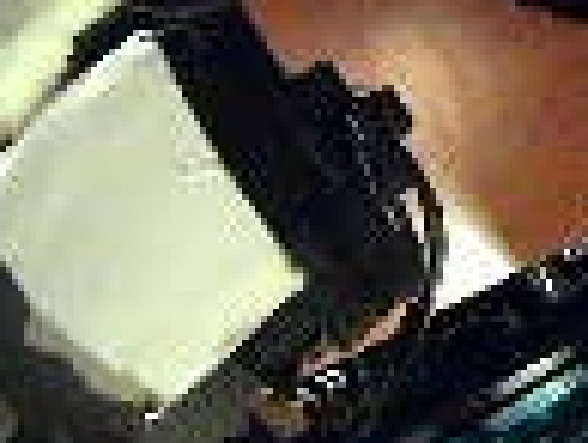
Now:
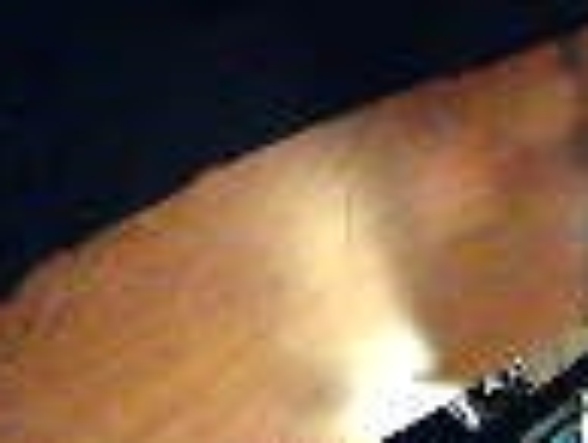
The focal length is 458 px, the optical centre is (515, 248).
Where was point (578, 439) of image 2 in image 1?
out of view
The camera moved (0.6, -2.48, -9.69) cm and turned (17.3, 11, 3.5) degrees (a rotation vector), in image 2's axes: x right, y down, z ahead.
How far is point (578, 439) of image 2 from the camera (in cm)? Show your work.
Match in image 1: out of view, so can't triangulate
Depth ≈ 47.0 cm
